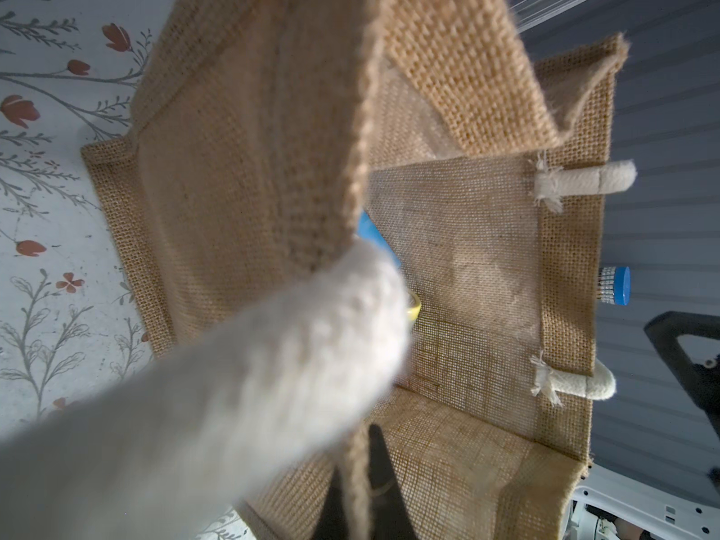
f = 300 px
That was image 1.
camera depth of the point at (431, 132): 8.2 cm.
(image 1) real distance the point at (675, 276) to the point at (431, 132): 64.7 cm.
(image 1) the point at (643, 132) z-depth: 47.1 cm.
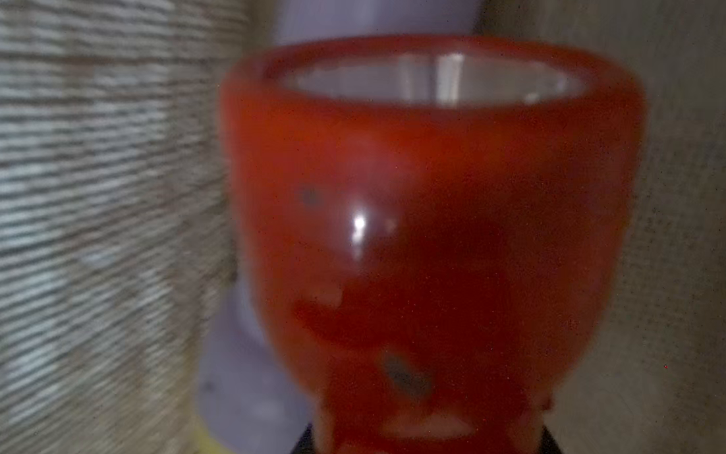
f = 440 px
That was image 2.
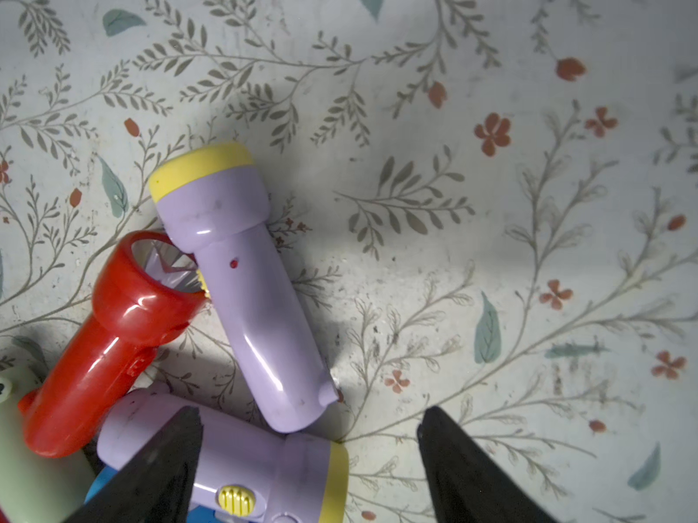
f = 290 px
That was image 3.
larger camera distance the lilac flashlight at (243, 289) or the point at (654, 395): The point at (654, 395).
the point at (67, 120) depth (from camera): 13.7 cm.
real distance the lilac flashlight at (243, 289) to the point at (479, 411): 13.6 cm.
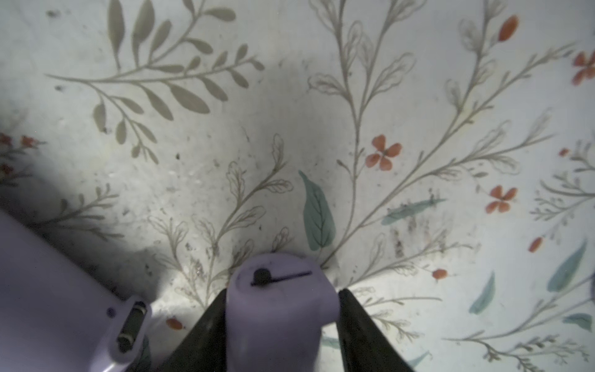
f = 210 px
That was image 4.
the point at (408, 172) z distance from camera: 8.7 cm.
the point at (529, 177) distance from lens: 9.3 cm.
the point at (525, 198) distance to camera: 9.6 cm.
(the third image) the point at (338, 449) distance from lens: 14.8 cm.
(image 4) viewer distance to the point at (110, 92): 6.8 cm.
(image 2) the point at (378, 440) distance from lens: 5.9 cm.
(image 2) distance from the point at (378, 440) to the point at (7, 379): 7.4 cm.
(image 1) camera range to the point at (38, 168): 18.6 cm.
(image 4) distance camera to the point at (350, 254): 9.6 cm.
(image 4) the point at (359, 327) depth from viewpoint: 7.0 cm.
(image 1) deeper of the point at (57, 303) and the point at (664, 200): The point at (664, 200).
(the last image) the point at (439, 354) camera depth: 12.2 cm.
